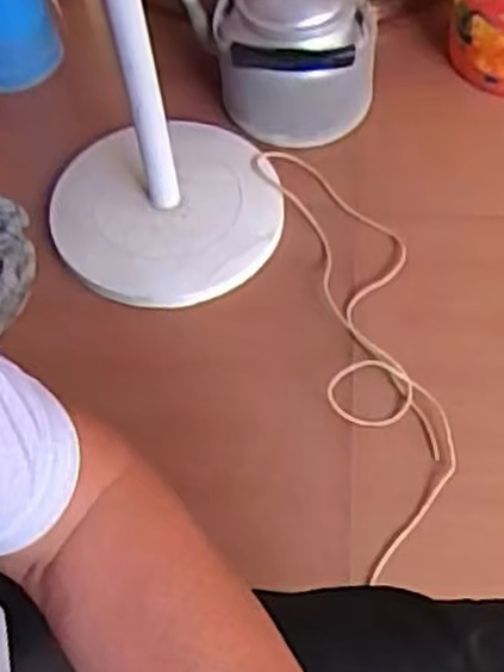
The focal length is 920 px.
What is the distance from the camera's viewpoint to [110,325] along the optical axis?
1.12m

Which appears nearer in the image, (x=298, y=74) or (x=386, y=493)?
(x=386, y=493)

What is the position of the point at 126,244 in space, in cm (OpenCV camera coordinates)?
(-15.0, -10.7, 114.8)

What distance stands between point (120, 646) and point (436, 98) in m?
1.05

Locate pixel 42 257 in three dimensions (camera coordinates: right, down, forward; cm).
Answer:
(-25.5, -9.2, 116.7)

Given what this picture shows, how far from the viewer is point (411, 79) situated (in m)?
1.35

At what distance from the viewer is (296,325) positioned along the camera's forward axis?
43.43 inches

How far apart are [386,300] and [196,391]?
269 mm

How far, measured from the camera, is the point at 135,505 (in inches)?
15.81

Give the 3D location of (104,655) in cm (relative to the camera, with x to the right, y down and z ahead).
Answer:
(-6.4, 13.9, 39.4)

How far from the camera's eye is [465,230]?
1.18 m

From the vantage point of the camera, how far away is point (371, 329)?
3.701 ft

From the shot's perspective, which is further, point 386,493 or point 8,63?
point 8,63

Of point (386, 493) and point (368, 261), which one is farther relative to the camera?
point (368, 261)

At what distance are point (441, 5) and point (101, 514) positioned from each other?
1117mm

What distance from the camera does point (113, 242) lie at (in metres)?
1.15

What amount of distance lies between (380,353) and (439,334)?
0.10 metres

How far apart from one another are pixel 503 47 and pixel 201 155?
42.4cm

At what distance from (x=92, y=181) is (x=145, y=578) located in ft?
2.86

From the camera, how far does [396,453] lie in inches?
40.22

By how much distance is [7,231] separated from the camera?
1.16 meters
